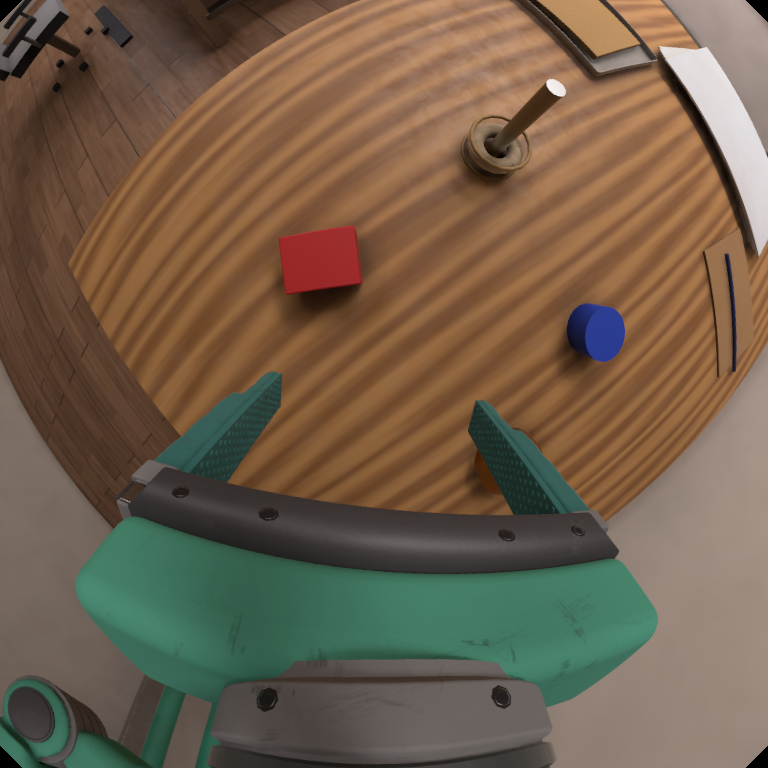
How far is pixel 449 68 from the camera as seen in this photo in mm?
292

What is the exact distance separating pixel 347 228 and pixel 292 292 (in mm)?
98

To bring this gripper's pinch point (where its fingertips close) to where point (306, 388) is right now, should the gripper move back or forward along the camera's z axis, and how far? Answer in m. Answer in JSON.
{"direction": "forward", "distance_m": 0.233}

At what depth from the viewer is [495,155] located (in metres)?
0.325

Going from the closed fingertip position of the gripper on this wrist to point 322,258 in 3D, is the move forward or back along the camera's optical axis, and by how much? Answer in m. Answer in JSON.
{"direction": "forward", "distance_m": 0.132}

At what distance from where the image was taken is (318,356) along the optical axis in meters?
0.427

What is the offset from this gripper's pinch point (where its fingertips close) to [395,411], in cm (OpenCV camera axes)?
(2.0, 2.7, 24.6)

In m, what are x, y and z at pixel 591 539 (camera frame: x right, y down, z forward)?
(0.058, 0.043, 0.068)

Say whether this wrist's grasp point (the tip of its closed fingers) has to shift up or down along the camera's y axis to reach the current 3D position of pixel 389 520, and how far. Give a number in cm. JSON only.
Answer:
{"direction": "down", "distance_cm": 2.0}

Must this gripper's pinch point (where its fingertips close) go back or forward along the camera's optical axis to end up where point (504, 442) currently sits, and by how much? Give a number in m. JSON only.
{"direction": "back", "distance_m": 0.053}

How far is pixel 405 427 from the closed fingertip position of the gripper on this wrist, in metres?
0.262

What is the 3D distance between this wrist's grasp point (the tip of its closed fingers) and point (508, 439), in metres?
0.089

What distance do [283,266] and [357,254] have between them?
88mm

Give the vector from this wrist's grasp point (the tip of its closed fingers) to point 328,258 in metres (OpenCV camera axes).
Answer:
(-0.059, -0.156, 0.132)

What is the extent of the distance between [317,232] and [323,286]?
64mm

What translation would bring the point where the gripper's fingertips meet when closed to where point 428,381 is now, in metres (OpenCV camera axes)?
(0.066, -0.016, 0.233)

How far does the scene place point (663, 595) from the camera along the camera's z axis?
1.381 feet

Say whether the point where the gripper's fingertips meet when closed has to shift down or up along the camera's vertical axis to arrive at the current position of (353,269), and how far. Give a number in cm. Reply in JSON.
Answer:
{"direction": "up", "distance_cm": 14.3}

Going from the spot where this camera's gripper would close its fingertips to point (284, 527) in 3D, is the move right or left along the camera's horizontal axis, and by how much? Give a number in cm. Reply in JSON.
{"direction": "left", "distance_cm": 1.8}

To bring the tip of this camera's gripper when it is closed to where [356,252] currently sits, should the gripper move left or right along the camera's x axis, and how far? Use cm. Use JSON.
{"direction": "left", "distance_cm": 2.7}
